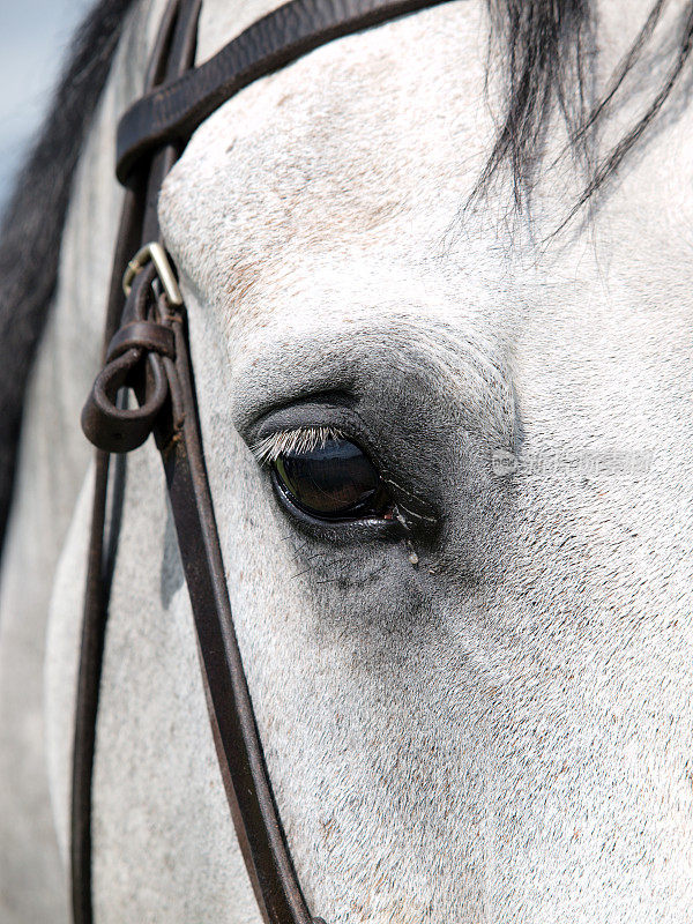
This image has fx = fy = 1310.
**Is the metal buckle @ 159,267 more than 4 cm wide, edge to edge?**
no

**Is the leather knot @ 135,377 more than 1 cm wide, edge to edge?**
yes

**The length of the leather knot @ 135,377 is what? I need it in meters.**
My estimate is 0.045 m.

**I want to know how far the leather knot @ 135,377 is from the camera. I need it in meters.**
That's 0.442 m.

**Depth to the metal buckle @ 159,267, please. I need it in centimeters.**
Depth: 44.3 cm.

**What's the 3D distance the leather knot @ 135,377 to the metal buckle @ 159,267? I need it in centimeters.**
3.8 cm or so.

